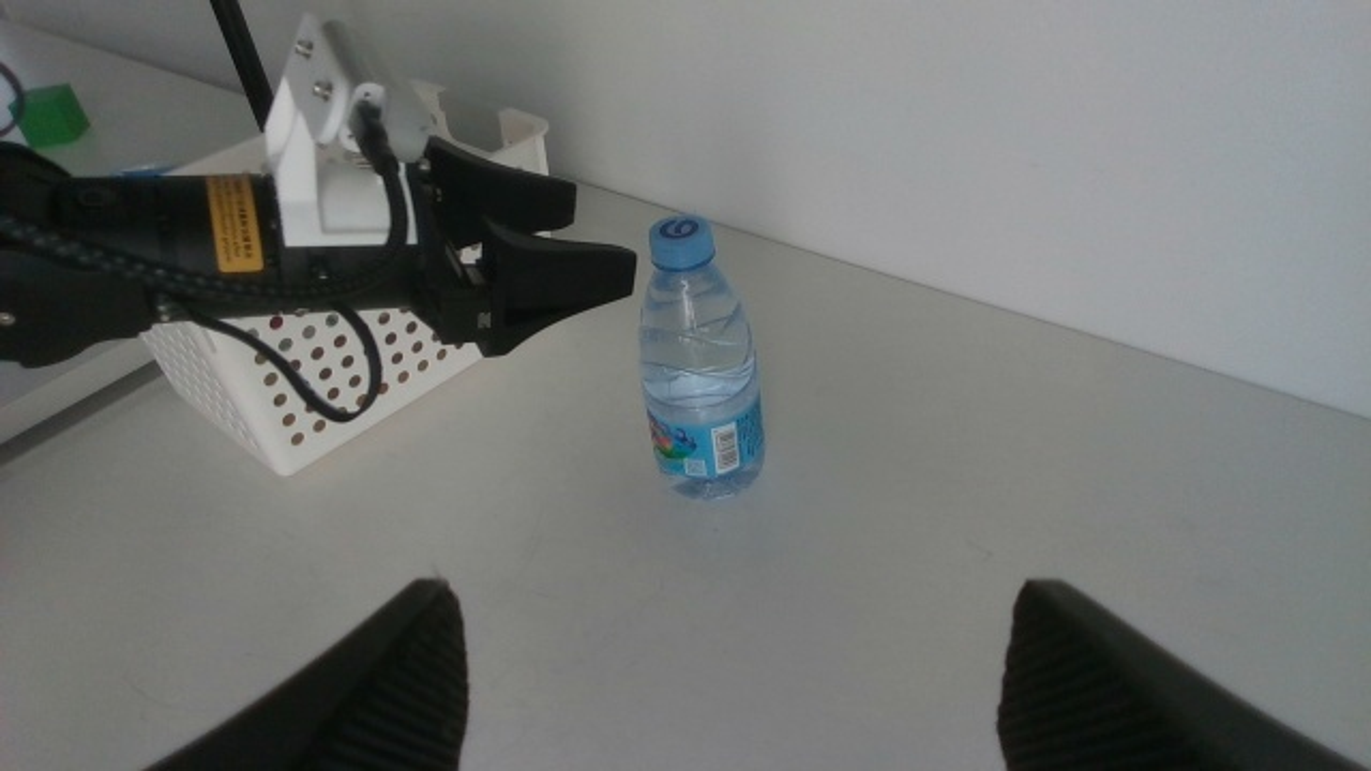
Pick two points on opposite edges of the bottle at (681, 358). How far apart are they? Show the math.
Physical size ≈ 6.0 cm
Edges: (641, 365), (753, 348)
Size in the image = √((753 − 641)² + (365 − 348)²) = 113 px
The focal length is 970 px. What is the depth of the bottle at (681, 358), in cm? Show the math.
Distance from the camera = focal length × physical size / size in the image = 970 × 6.0 / 113 = 51.5 cm
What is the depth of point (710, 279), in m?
0.486
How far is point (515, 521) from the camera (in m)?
0.582
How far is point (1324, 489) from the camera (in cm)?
52.1
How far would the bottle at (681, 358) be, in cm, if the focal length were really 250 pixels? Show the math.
Distance from the camera = focal length × physical size / size in the image = 250 × 6.0 / 113 = 13.3 cm
